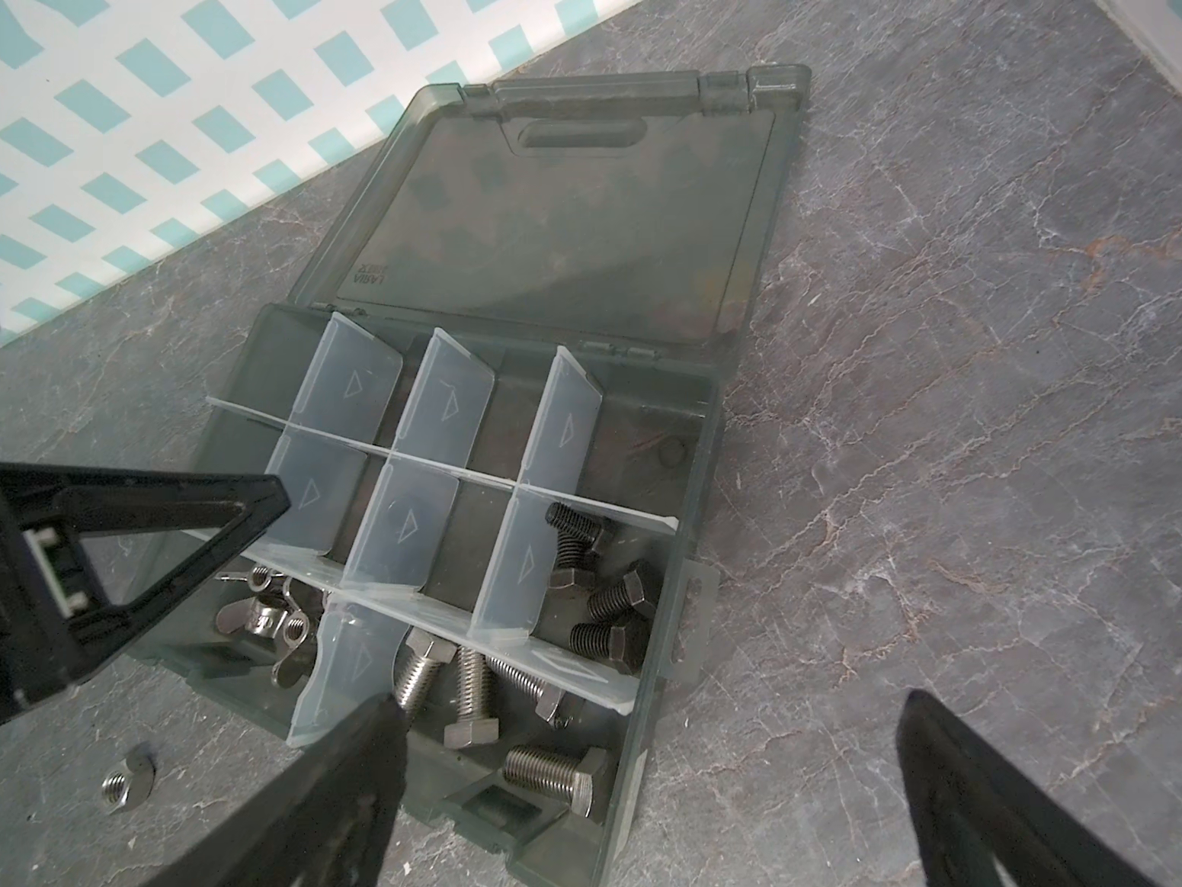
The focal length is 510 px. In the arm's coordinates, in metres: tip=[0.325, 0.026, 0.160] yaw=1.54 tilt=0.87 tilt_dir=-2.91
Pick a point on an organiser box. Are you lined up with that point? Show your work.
Organiser box: pixel (565, 238)
Where the gripper would land, going straight down: (743, 683)
Offset right in the picture ≈ -0.097 m
Offset up in the picture ≈ 0.245 m
Picture right, in the arm's axes = (cos(yaw), sin(yaw)) = (cos(1.54), sin(1.54)) = (0.031, 1.000)
Picture up, in the arm's axes = (-sin(yaw), cos(yaw)) = (-1.000, 0.031)
Move = offset right × picture right + offset up × picture up = -0.097 × (0.031, 1.000) + 0.245 × (-1.000, 0.031) = (-0.248, -0.089) m
Goal = tip + move = (0.325, 0.026) + (-0.248, -0.089) = (0.077, -0.063) m
Length of the move = √((-0.248)² + (-0.089)²) = 0.263 m
Lined up (within 0.02 m)? 0.263 ≥ 0.02, so no
